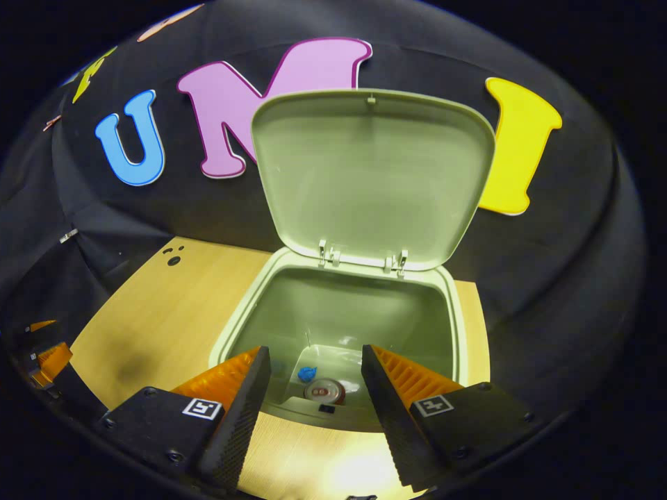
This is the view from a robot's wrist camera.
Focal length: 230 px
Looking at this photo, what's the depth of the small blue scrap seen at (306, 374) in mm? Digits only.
328
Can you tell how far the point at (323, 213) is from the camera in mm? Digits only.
214
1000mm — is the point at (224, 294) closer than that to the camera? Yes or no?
yes
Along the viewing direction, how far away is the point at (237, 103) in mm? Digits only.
277
